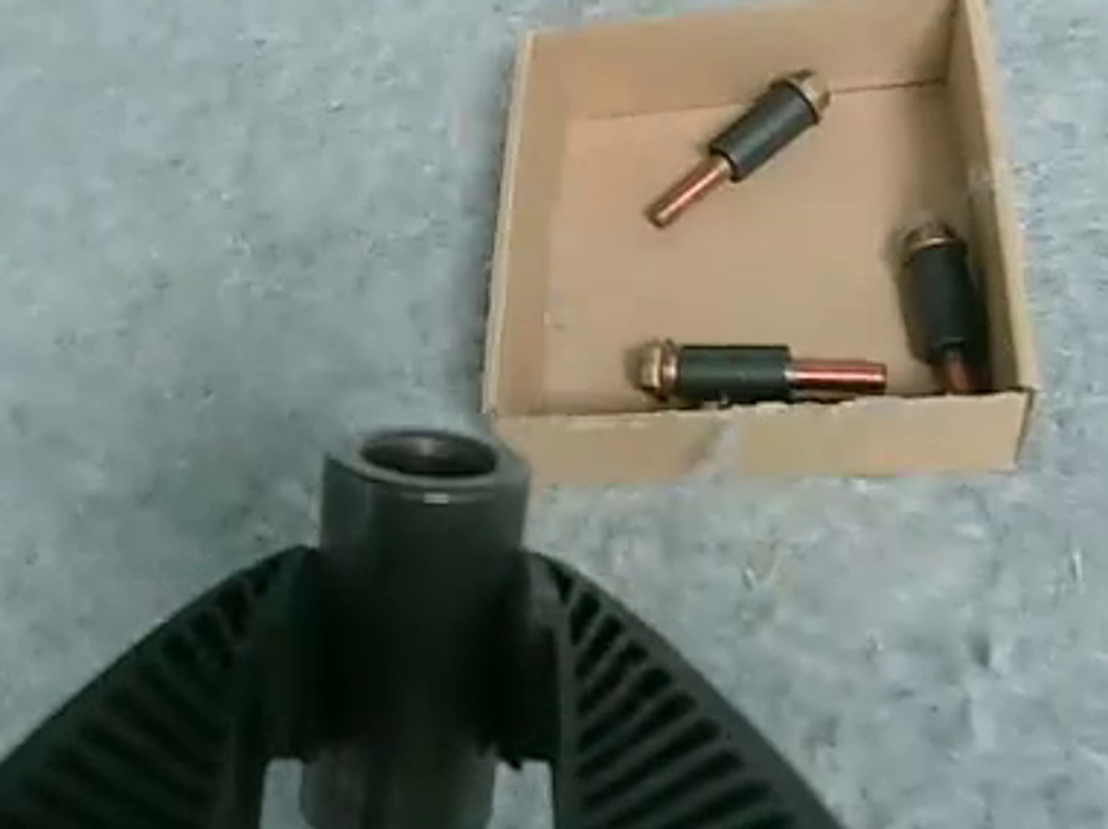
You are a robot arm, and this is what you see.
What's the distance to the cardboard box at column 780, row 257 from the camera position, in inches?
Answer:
17 in.
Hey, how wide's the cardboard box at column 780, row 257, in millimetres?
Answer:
152 mm.
